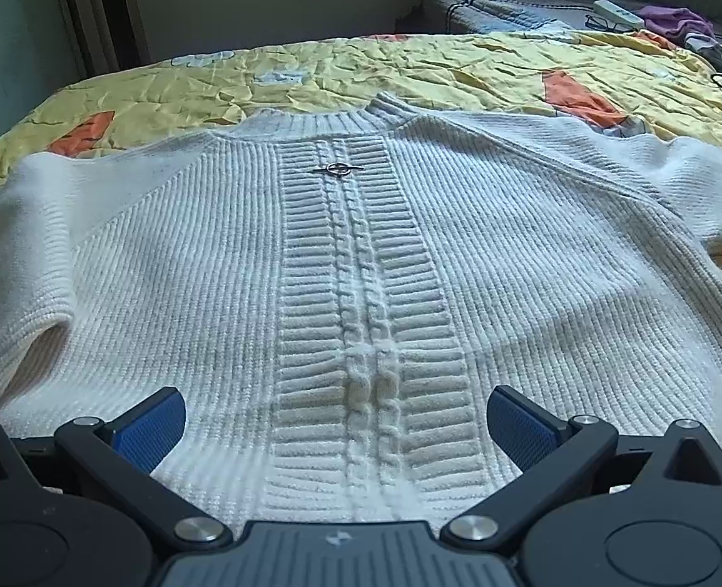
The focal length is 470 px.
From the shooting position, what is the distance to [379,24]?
1.36 metres

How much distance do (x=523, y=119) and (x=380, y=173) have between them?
0.17 meters

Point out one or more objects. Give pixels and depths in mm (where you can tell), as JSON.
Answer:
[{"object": "small metal brooch", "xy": [338, 168], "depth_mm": 360}, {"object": "white cable-knit sweater", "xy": [361, 288]}, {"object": "yellow quilt", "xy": [467, 69], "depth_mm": 555}]

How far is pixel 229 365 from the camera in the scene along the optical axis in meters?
0.23

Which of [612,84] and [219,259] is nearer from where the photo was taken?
[219,259]

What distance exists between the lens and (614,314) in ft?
0.77

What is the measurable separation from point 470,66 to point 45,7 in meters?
1.32

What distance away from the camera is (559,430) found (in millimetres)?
100

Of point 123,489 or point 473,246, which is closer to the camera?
point 123,489

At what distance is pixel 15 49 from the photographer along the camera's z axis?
881 mm

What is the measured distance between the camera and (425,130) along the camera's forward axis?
395mm

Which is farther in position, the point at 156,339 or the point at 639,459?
the point at 156,339

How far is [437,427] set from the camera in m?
0.20

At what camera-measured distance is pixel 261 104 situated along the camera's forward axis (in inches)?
19.10

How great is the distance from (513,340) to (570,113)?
323 millimetres

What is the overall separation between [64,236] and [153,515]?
0.27 metres

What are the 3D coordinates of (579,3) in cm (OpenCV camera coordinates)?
(67.1, -85.8, 109.4)

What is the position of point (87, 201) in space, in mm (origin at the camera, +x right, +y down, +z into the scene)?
(-229, -77, 340)
